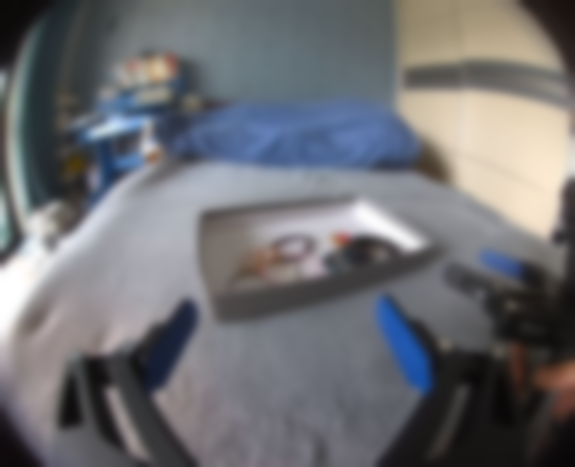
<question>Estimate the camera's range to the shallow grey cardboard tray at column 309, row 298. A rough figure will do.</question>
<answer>About 21cm.</answer>
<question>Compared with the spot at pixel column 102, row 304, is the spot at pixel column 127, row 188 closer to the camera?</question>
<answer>No.</answer>
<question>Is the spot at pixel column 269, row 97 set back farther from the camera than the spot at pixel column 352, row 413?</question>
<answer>Yes.</answer>
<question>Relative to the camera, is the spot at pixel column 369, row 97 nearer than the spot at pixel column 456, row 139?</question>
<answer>No.</answer>
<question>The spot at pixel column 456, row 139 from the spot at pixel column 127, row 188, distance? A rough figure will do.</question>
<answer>186cm or so.</answer>
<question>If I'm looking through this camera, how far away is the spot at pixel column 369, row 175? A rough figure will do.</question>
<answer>Approximately 85cm.</answer>
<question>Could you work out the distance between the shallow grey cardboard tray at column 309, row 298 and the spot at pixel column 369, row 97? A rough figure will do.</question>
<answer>I get 208cm.</answer>
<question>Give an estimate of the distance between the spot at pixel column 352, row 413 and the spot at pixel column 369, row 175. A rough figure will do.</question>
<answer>Around 88cm.</answer>
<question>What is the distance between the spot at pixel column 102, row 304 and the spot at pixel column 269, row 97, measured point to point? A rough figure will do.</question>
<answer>Straight line: 178cm.</answer>
